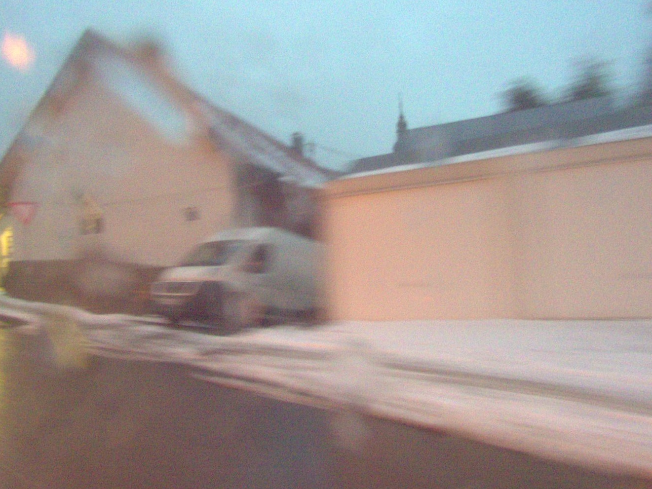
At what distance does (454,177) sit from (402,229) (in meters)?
1.10

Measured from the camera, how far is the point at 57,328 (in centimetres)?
919

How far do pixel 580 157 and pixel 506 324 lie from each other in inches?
97.8

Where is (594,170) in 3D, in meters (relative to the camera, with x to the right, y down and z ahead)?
(3.67, -0.98, 7.28)

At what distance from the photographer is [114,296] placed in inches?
464

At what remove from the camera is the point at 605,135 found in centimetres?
717

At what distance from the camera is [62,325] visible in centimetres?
952

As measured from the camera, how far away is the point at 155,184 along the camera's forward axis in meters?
15.9

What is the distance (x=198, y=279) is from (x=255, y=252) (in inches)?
56.3

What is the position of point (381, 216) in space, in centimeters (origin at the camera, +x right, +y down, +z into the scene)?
(89, -44, 822)

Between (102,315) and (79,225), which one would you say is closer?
(102,315)

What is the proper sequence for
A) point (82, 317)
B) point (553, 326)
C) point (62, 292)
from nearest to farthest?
point (553, 326) → point (82, 317) → point (62, 292)

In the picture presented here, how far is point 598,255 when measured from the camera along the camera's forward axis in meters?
7.27

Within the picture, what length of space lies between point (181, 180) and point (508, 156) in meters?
10.9

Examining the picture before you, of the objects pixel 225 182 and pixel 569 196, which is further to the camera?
pixel 225 182

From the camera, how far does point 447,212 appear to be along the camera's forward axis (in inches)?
310

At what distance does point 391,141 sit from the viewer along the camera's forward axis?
8091mm

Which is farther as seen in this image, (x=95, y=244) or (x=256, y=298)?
(x=95, y=244)

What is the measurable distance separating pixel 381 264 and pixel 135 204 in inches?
427

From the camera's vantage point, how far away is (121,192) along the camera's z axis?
53.4 ft

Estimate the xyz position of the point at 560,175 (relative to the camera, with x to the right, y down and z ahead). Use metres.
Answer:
(3.28, -0.94, 7.38)

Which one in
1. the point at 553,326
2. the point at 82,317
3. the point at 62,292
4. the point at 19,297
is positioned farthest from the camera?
the point at 19,297

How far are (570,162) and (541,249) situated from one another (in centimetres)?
125
